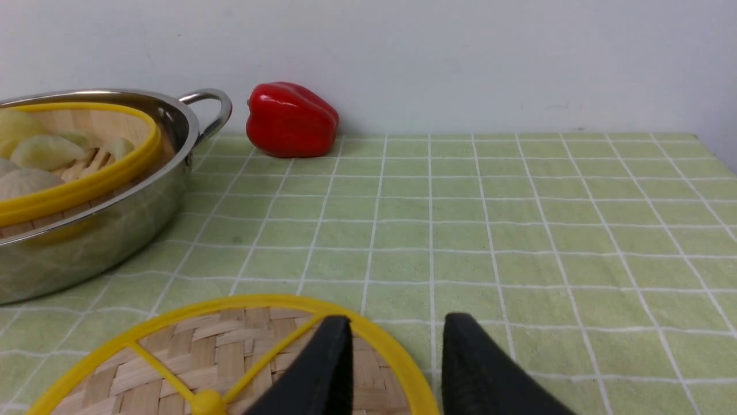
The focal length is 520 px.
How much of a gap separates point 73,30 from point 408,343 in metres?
0.443

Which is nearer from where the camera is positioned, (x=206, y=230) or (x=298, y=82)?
(x=206, y=230)

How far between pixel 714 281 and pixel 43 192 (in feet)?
1.356

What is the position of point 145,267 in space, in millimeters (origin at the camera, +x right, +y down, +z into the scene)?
(-162, 35, 364)

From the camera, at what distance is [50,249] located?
1.017 feet

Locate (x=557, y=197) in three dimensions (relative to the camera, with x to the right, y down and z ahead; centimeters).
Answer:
(14.2, -1.6, 41.8)

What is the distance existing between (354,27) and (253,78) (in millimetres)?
114

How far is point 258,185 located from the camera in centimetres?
45.4

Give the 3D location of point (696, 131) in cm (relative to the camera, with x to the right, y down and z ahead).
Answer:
(30.4, -8.2, 50.3)

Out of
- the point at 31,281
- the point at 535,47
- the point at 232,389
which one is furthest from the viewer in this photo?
the point at 535,47

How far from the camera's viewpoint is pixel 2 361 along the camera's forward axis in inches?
11.69

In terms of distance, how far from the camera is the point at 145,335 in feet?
0.951

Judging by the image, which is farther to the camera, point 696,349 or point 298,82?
point 298,82

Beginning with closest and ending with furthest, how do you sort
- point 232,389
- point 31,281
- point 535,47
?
point 232,389
point 31,281
point 535,47

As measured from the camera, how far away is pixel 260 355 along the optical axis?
0.267 m

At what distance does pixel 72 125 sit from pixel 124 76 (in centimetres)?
9.3

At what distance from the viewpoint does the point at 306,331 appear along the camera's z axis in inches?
11.11

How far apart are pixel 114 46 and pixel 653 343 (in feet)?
1.687

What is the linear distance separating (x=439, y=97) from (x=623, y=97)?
0.170m

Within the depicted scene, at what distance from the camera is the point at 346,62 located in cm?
49.0

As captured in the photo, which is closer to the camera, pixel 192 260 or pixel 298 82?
pixel 192 260

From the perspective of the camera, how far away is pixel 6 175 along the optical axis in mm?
334

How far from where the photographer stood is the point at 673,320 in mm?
303
